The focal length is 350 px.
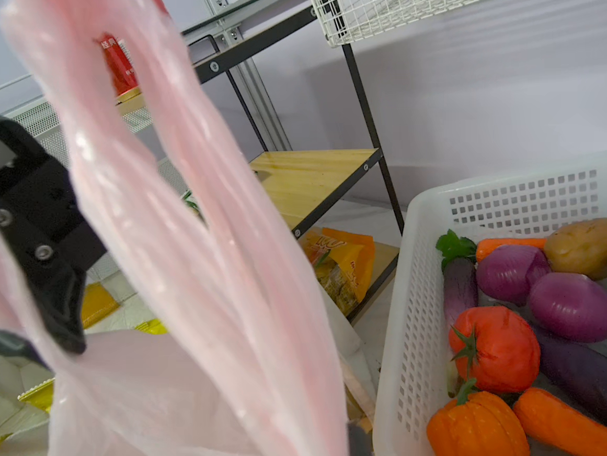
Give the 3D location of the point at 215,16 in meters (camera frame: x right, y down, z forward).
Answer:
(-0.171, -0.392, 0.739)

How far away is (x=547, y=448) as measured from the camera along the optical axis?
26.1cm

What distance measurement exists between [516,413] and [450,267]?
0.597 ft

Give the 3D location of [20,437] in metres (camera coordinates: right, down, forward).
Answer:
(-0.188, 0.132, 0.249)

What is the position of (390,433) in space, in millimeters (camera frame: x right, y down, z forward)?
(64, 141, 246)

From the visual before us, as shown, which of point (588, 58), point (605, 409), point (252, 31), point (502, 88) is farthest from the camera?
point (252, 31)

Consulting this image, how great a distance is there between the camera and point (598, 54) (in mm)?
335

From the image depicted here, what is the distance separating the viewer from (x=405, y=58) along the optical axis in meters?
0.511

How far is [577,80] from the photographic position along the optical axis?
36.0cm

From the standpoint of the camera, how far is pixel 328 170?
47.5 centimetres

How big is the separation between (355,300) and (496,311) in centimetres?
21.2

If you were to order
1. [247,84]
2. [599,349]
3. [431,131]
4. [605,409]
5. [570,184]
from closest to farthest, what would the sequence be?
[605,409] → [599,349] → [570,184] → [431,131] → [247,84]

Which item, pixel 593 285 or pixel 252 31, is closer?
pixel 593 285

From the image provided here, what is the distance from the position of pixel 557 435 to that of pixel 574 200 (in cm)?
26.4

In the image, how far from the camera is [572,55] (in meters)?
0.353

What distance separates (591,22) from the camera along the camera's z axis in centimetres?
32.7

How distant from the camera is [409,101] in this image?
1.798 feet

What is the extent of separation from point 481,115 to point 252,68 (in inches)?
20.96

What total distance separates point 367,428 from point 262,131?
67.2 centimetres

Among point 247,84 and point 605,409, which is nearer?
point 605,409

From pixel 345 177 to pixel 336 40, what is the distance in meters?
0.141

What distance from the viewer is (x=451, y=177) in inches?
22.12

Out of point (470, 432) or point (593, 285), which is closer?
point (470, 432)
